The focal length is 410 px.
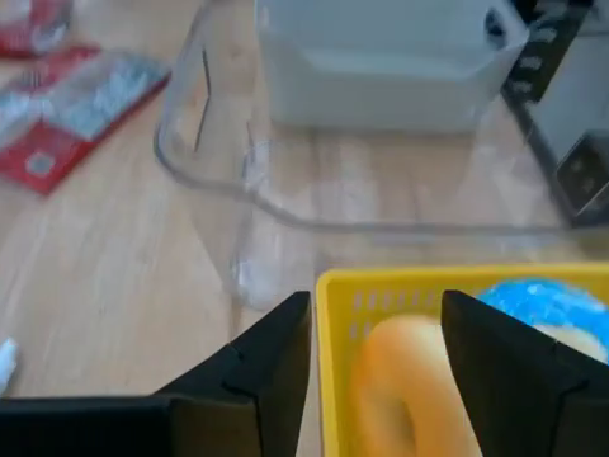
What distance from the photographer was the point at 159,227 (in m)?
0.274

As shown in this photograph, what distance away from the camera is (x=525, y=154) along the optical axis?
330 mm

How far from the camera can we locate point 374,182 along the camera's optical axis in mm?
305

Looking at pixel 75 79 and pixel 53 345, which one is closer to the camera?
pixel 53 345

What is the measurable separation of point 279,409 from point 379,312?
131 millimetres

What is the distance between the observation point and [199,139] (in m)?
0.330

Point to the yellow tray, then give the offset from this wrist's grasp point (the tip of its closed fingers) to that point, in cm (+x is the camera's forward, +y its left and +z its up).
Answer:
(343,295), offset (8.1, 0.1, -1.1)

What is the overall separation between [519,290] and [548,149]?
184 mm

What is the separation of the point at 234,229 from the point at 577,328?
0.658 ft

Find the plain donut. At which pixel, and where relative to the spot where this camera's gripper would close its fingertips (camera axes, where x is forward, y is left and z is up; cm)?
(400, 380), offset (5.1, -1.9, -4.0)

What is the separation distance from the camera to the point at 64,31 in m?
0.422

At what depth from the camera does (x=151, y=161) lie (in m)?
0.312

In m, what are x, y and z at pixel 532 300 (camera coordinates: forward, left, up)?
(0.175, -0.102, -0.032)

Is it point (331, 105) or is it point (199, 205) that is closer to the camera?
point (199, 205)

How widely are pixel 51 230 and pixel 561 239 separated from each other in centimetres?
33.9

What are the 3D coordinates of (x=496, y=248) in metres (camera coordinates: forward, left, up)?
(0.269, -0.131, -0.013)

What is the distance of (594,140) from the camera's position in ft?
0.842

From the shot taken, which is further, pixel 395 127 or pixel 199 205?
pixel 395 127

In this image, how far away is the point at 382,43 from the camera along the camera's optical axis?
0.402 meters
